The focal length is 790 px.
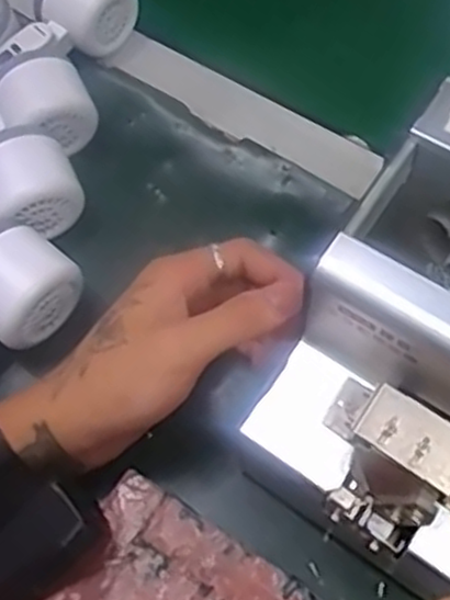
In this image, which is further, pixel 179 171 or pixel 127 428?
pixel 179 171

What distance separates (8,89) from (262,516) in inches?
11.55

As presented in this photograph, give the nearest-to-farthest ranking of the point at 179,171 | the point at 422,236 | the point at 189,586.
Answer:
1. the point at 189,586
2. the point at 422,236
3. the point at 179,171

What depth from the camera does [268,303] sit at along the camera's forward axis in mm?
380

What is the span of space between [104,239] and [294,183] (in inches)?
4.95

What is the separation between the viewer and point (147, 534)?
38.1cm

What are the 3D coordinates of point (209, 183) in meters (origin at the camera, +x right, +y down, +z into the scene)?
(-0.010, -0.075, 0.500)

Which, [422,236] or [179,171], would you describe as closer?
[422,236]

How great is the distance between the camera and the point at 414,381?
36.1cm

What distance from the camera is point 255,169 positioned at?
19.73 inches

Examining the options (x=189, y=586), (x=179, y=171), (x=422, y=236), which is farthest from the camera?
(x=179, y=171)

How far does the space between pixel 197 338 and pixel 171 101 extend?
0.221 m

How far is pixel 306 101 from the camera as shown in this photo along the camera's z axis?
1.168 meters

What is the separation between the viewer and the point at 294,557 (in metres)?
0.415

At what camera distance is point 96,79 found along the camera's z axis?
0.535 meters

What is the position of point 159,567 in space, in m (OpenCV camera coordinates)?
(-0.029, 0.118, 0.375)

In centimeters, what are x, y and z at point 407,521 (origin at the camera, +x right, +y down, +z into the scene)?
(7.5, 8.9, 34.2)

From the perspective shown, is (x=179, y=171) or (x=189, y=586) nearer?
(x=189, y=586)

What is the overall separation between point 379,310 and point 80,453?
0.523 feet

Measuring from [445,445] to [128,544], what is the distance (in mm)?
151

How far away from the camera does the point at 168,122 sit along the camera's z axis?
1.703 ft

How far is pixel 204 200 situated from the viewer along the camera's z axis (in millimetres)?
495

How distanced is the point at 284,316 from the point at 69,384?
0.106m
